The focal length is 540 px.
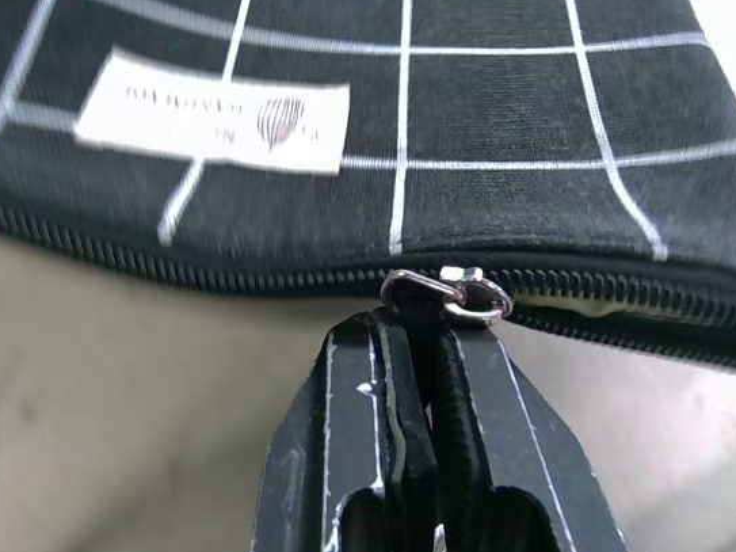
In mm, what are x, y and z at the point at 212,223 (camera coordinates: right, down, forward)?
(-30, -10, 101)

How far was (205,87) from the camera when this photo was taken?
11.7 centimetres

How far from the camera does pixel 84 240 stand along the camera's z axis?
3.81 inches

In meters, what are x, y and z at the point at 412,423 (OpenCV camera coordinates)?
(0.005, 0.018, 0.065)

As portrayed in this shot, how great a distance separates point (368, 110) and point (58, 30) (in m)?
0.07

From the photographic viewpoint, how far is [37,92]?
10.5cm

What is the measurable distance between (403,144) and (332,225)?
0.03 metres

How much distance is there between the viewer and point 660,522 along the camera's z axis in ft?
0.36

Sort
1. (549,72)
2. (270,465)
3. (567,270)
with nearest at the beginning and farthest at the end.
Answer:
(270,465), (567,270), (549,72)

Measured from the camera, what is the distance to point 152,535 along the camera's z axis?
0.299 feet

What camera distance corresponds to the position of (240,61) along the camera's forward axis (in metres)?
0.12

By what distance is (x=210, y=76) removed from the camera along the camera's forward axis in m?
0.12

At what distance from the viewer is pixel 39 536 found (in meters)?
0.09

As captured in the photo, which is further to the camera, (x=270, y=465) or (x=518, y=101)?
(x=518, y=101)

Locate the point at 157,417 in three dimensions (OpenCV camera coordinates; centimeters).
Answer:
(-3.9, 2.6, 9.8)

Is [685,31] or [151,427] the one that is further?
[685,31]

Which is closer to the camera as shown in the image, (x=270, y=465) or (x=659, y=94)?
(x=270, y=465)

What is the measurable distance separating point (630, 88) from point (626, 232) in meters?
0.04

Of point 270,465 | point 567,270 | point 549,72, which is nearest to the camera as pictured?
point 270,465

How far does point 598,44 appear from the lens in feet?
0.42

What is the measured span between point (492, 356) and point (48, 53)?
108 mm

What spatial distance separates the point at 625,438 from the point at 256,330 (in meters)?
0.08

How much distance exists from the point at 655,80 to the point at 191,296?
0.367 ft
